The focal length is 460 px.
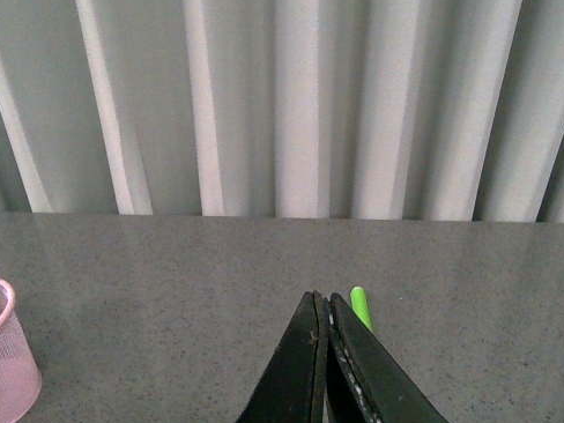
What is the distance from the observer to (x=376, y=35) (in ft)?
1.79

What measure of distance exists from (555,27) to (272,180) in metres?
0.40

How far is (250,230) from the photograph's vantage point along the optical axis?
63.3 cm

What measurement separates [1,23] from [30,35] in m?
0.03

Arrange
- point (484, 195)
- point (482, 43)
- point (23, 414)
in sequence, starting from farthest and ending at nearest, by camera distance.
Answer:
point (484, 195) → point (482, 43) → point (23, 414)

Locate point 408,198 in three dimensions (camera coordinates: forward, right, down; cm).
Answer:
(67.9, 18.6, -2.0)

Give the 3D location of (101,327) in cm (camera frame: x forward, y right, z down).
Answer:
(46.7, -18.5, 11.9)

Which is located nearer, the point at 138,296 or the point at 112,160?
the point at 138,296

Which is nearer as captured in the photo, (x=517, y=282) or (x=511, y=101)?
(x=517, y=282)

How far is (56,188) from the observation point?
0.66 metres

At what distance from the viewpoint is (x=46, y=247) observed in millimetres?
595

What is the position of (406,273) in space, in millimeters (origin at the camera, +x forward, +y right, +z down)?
(547, 146, 73)

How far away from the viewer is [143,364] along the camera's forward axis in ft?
1.39

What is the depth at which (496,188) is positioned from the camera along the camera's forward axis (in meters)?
0.65

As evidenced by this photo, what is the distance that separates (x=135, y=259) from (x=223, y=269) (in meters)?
0.11

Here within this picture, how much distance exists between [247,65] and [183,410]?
1.335ft

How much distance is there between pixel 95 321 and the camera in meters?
0.47

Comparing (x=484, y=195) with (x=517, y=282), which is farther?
(x=484, y=195)

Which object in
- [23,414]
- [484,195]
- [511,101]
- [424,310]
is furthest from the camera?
[484,195]

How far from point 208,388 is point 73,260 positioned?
0.28 m

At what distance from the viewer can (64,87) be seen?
0.60m

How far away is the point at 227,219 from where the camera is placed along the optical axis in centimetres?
66.1

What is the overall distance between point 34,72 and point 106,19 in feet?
0.42
